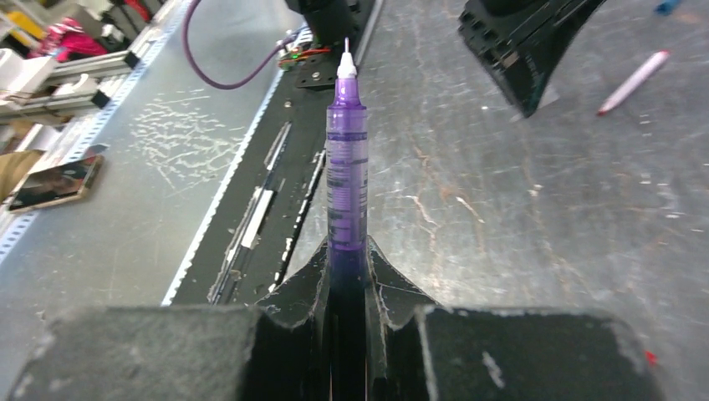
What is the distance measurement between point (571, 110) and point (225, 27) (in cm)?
60.2

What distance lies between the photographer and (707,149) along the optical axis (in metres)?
0.27

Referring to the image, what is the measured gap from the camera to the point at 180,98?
0.59 metres

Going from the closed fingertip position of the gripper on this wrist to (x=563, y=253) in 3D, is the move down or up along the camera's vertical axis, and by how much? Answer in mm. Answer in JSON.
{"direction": "down", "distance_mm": 22}

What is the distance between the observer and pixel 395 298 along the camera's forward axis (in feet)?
0.27

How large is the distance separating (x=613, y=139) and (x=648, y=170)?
0.04 meters

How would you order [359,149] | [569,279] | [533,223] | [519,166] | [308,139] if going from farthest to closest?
[308,139] → [519,166] → [533,223] → [569,279] → [359,149]

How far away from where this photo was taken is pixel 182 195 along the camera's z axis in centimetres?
45.3

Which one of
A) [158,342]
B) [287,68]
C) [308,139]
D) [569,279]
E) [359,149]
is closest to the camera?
[158,342]

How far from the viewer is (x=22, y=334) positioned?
1.386 ft

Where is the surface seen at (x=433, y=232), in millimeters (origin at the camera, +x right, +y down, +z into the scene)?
(70, 27, 314)

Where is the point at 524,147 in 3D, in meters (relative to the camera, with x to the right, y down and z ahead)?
(0.156, -0.049, 0.326)

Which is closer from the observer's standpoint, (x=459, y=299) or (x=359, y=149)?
(x=359, y=149)

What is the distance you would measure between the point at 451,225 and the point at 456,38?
0.26 m

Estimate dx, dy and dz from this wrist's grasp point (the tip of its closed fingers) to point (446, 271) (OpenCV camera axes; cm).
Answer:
(7.7, 4.0, 14.3)

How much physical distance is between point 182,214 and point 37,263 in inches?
9.36

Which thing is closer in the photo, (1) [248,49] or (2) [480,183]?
(2) [480,183]

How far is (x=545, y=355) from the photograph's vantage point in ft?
0.10

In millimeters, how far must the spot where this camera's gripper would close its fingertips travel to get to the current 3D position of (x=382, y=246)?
179

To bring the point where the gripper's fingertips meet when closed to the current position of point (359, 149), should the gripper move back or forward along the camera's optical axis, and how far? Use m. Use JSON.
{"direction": "back", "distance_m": 0.045}

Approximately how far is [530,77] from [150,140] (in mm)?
521

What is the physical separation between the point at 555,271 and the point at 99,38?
141.11 inches

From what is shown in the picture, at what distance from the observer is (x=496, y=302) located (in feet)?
0.88

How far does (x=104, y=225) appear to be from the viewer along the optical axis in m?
0.48

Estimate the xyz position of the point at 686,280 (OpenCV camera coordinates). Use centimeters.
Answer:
(21.9, 5.2, 23.5)

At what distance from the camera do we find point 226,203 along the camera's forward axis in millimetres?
418

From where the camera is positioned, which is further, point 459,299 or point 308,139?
point 308,139
